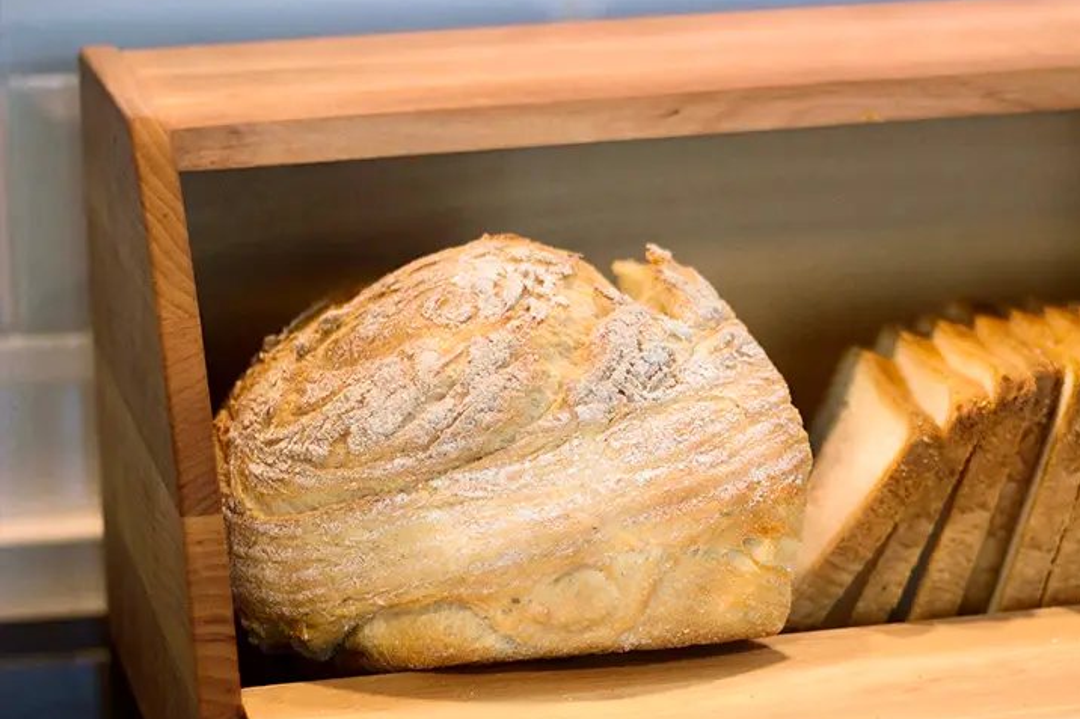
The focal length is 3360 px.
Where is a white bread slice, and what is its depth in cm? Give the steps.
Position in the image: (976, 472)
Opposite edges: (946, 615), (997, 356)
Apparent span = sqrt((997 - 946)^2 + (615 - 356)^2) = 264 px
Real span: about 8.5 cm
Distance from the camera = focal length * real span / apparent span = 3360 * 8.5 / 264 = 108.2 cm
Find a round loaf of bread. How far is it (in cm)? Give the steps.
Position in the image: (512, 466)
Opposite edges: (223, 481), (804, 446)
Apparent span = sqrt((804 - 223)^2 + (481 - 446)^2) = 582 px
Real span: about 17.5 cm
Distance from the camera = focal length * real span / apparent span = 3360 * 17.5 / 582 = 101.0 cm
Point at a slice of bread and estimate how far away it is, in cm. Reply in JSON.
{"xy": [1056, 457], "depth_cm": 107.0}
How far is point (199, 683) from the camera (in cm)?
98.6
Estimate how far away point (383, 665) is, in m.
1.026
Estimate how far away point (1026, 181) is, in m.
1.220
